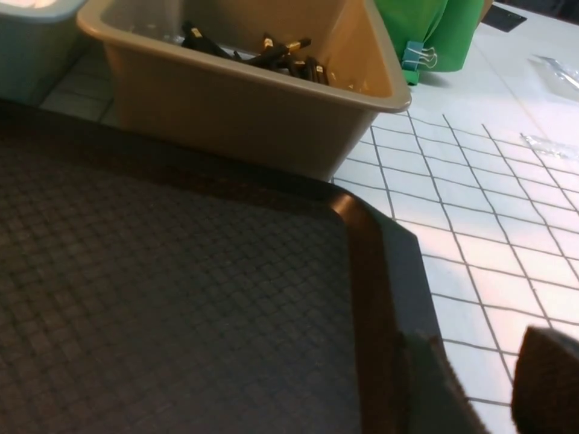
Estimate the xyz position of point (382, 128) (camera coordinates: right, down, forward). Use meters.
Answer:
(0.095, -0.090, 0.560)

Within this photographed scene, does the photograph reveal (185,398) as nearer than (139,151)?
Yes

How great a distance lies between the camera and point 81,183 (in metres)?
0.352

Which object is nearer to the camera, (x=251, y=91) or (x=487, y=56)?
(x=251, y=91)

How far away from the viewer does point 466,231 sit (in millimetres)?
445

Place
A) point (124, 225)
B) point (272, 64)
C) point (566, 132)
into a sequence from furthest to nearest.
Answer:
1. point (566, 132)
2. point (272, 64)
3. point (124, 225)

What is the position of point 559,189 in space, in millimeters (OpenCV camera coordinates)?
(272, -28, 560)

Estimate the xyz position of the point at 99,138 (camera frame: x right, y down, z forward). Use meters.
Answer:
(-0.135, -0.056, 0.389)

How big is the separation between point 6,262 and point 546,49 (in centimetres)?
107.9

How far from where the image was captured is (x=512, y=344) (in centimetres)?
34.9

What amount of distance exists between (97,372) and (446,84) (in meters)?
0.622

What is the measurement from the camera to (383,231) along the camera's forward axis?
0.353 metres

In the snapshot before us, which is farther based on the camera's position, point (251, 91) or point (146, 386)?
point (251, 91)

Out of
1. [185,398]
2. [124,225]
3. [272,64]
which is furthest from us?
[272,64]

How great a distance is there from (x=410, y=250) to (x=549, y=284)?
144mm

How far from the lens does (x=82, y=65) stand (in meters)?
0.499

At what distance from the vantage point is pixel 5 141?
1.204 ft

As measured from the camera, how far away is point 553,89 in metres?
0.842

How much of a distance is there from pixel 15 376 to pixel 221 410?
0.295ft

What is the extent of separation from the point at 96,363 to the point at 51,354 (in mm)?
20

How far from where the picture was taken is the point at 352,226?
385 millimetres

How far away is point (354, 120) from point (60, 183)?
19.9 centimetres

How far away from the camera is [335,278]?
343 mm
